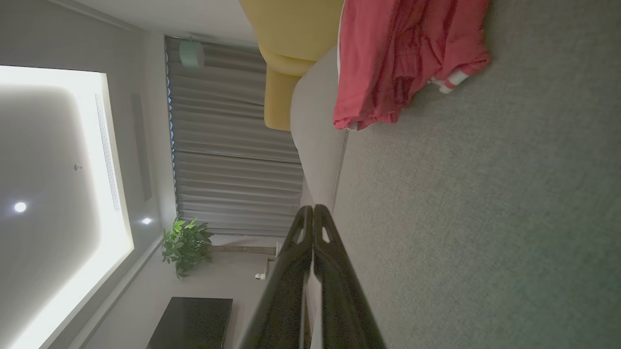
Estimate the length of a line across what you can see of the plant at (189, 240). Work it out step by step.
Actual size ≈ 70.7 cm
Opposite edges: (162, 260), (206, 230)
Size in the image = √((206 - 162)² + (260 - 230)²) = 53 px
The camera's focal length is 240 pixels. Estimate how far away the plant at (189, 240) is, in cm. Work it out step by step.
Distance from the camera = focal length · actual size / size in the image = 240 · 70.7 / 53 = 320.2 cm
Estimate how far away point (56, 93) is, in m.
2.000
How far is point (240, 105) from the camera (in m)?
3.498
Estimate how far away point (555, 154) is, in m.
0.102
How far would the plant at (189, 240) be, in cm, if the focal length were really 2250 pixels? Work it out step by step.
Distance from the camera = focal length · actual size / size in the image = 2250 · 70.7 / 53 = 3001.4 cm
